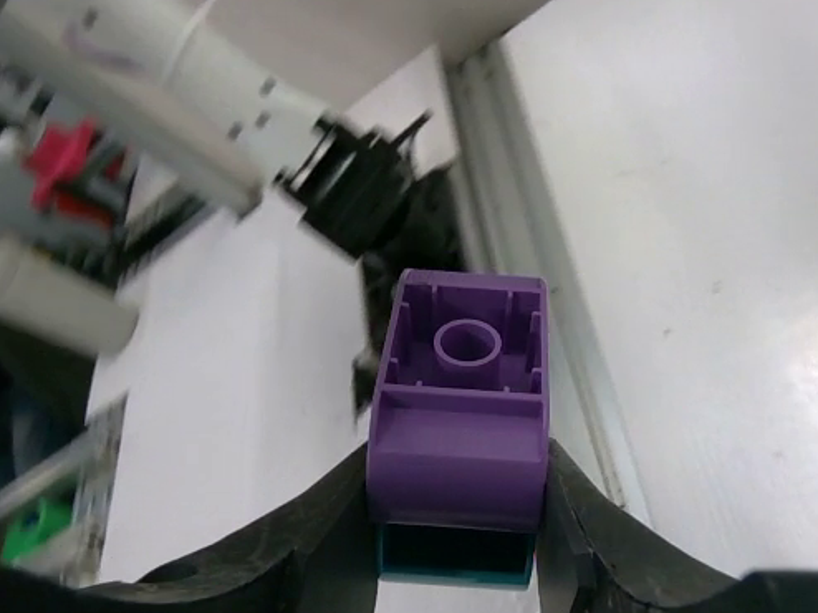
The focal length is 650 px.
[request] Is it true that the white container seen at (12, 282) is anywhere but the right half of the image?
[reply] yes
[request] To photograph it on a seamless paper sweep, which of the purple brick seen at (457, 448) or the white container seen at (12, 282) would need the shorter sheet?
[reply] the purple brick
